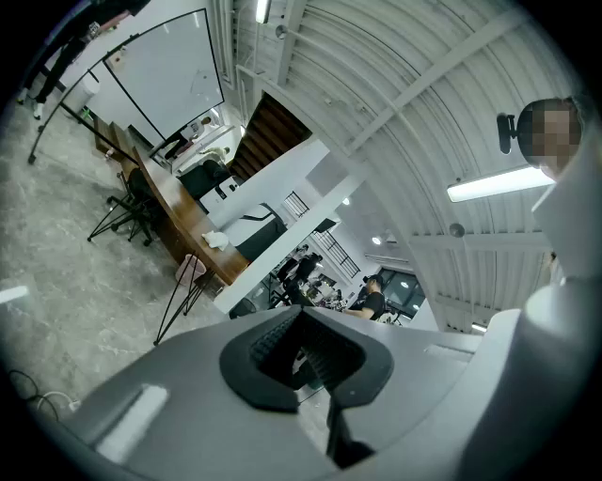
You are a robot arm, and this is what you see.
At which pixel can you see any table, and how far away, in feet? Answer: 173,203, 2ft
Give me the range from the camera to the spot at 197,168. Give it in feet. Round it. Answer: 4ft.
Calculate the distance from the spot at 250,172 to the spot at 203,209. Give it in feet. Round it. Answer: 5ft.
